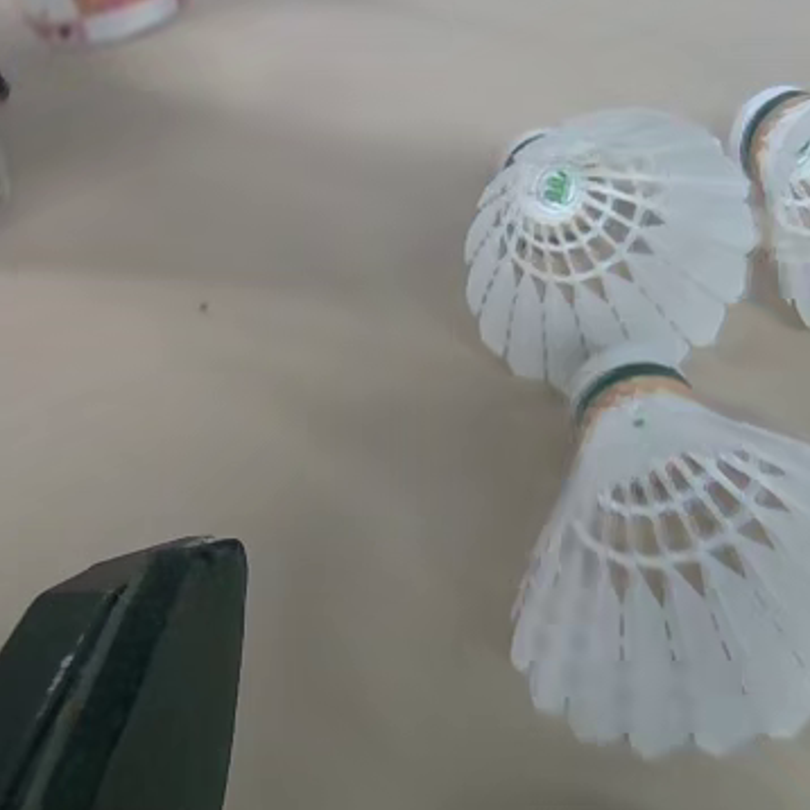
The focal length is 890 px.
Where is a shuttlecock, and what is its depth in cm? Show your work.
Pixel: (682, 616)
Opposite edges: (635, 747), (758, 428)
Apparent span = sqrt((758 - 635)^2 + (747 - 428)^2) = 342 px
Actual span: about 5.8 cm
Distance from the camera = focal length * actual span / apparent span = 890 * 5.8 / 342 = 15.1 cm
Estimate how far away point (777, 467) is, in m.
0.15
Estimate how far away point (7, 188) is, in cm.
27.8
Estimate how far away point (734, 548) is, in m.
0.15
